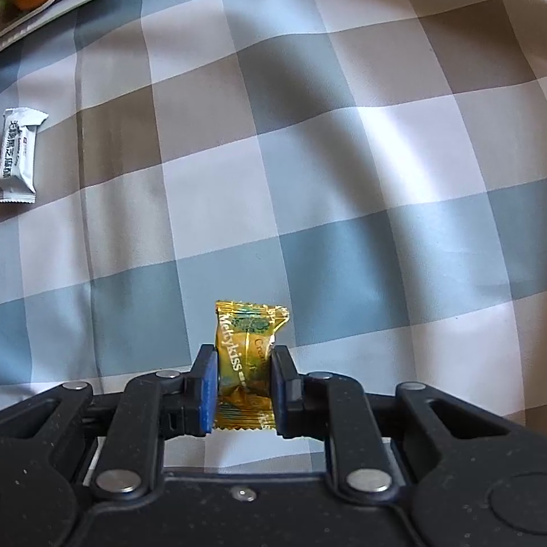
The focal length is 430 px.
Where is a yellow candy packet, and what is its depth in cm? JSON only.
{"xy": [246, 358], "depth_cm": 13.9}
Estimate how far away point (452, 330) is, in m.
0.211
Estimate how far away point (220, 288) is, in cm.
25.0
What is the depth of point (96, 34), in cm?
30.2
